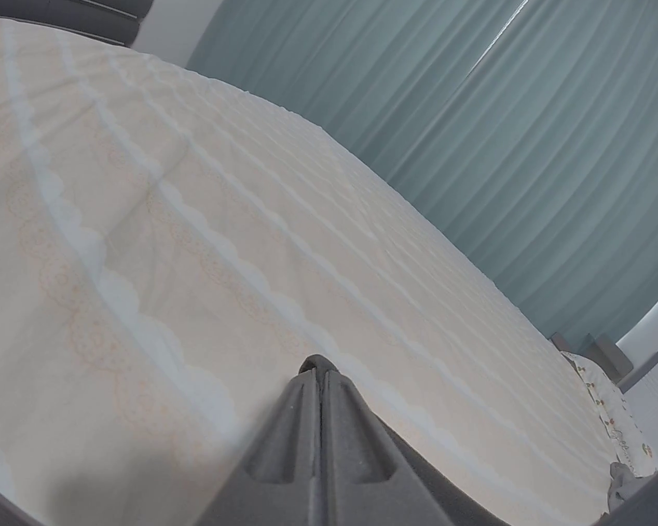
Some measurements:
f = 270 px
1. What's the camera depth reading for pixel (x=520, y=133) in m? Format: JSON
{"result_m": 1.02}
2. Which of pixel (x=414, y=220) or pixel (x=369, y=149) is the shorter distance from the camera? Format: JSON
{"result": "pixel (x=414, y=220)"}
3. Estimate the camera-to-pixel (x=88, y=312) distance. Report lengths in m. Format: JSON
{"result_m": 0.08}
